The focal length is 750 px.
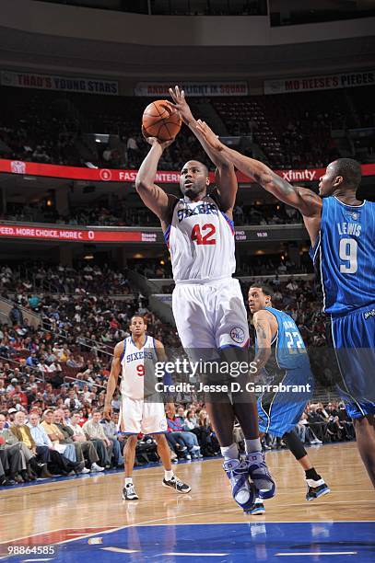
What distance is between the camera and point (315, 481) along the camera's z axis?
7039mm

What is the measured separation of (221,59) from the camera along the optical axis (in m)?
36.0

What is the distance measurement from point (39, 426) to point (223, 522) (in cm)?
705

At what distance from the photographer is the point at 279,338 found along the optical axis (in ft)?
25.6

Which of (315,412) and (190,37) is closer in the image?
(315,412)

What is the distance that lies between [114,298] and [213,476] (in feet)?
60.7

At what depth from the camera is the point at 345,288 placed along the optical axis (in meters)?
4.70

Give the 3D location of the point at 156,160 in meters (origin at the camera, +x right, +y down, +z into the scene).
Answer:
(-0.23, -0.89, 5.53)

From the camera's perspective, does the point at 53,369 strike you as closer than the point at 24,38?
Yes

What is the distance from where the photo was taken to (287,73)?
37938mm

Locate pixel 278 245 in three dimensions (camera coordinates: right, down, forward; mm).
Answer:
(4450, -1775, 36812)

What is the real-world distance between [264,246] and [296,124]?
6.22 metres

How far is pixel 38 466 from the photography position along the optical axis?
12234 millimetres

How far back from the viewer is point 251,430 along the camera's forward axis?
17.3 ft

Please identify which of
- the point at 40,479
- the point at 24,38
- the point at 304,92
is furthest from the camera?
the point at 304,92

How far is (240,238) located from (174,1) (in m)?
13.1

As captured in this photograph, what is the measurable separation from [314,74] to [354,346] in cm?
3535

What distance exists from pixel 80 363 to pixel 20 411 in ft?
28.0

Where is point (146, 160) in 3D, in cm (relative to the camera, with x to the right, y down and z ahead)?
(-30, -88, 547)

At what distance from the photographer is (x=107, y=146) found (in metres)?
33.7

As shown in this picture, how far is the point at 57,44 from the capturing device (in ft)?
107

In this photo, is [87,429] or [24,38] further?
[24,38]

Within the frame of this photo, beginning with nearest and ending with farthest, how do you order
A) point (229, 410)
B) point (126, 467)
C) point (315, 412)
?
point (229, 410) → point (126, 467) → point (315, 412)
